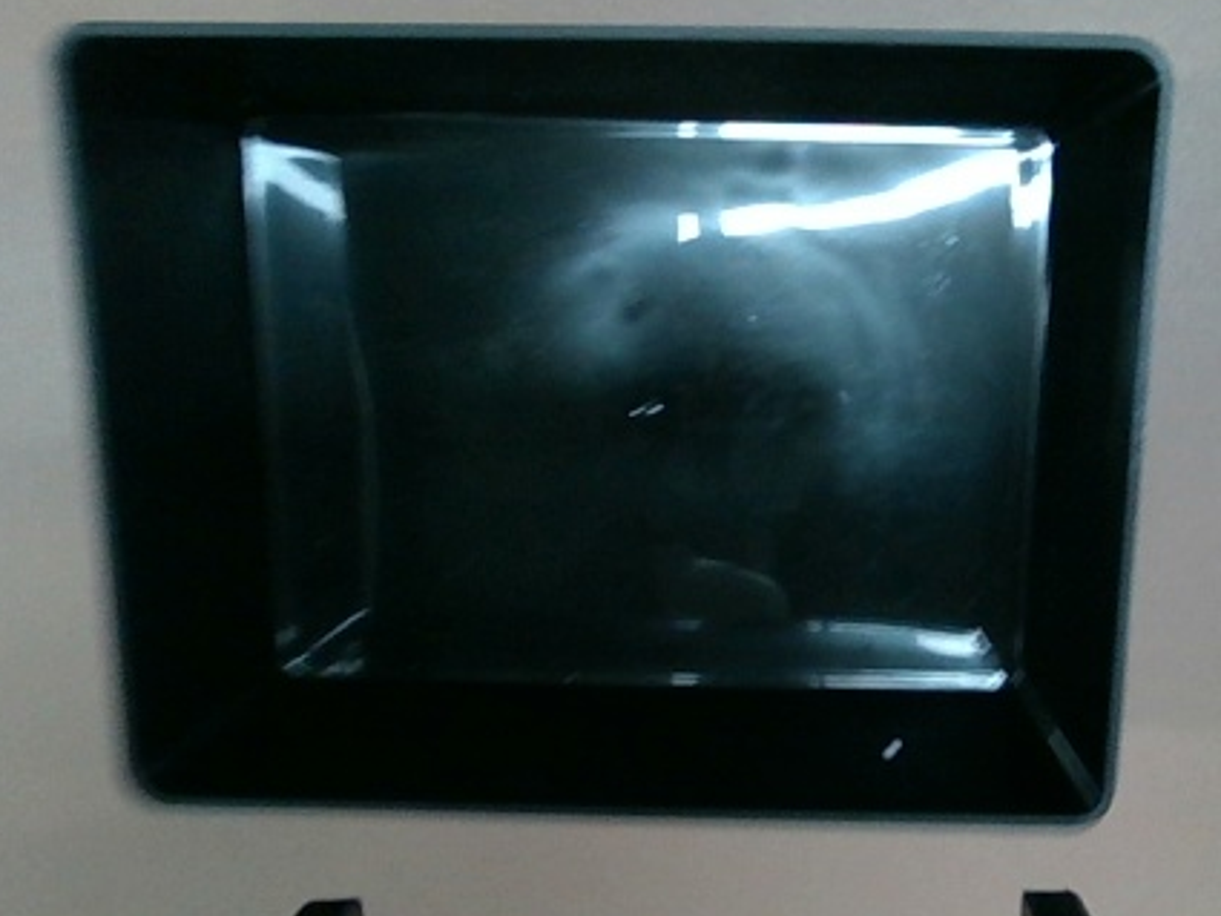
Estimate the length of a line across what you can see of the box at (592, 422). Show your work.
True size ≈ 33.3 cm
Endpoints: (95, 412), (1140, 433)
Size in pixels = √((1140 − 95)² + (433 − 412)²) = 1045 px
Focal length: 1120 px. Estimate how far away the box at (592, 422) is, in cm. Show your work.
Distance = focal length × true size / size in pixels = 1120 × 33.3 / 1045 = 35.7 cm
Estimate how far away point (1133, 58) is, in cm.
32.0
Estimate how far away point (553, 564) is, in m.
0.45
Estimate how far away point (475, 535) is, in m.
0.45
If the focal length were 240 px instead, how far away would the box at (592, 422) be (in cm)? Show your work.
Distance = focal length × true size / size in pixels = 240 × 33.3 / 1045 = 7.6 cm
